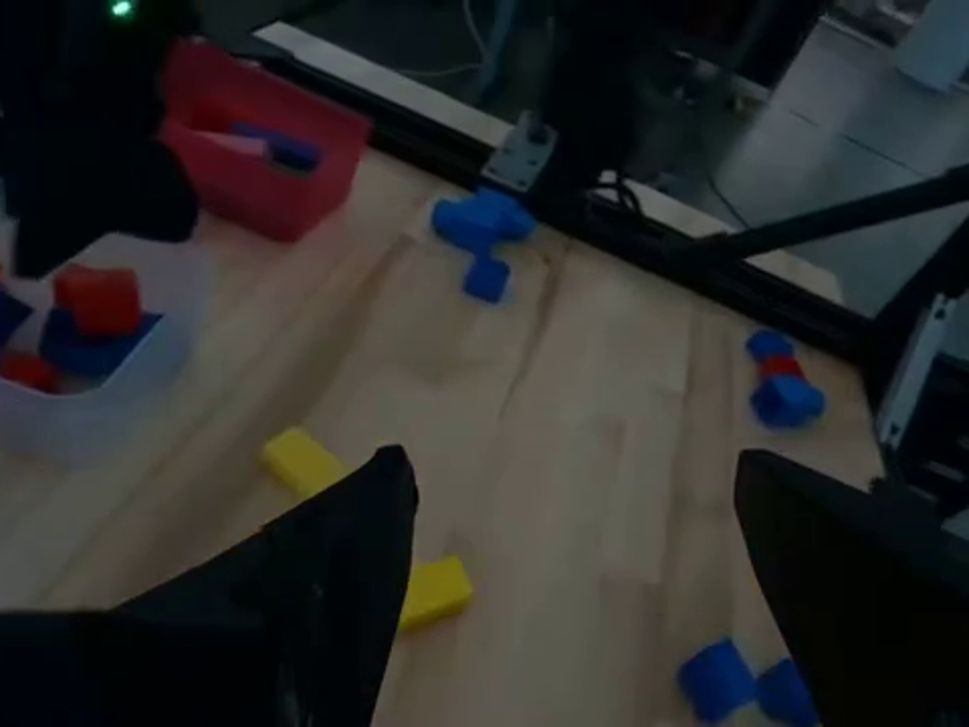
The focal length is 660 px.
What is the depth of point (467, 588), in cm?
35.0
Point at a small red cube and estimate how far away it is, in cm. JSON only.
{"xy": [25, 366], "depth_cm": 33.2}
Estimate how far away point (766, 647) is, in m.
0.41
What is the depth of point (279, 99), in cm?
55.8
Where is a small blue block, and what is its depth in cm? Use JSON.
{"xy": [715, 679], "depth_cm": 34.8}
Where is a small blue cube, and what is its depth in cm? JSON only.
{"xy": [487, 273], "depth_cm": 54.2}
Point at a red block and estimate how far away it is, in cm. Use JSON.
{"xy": [97, 293], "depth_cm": 35.2}
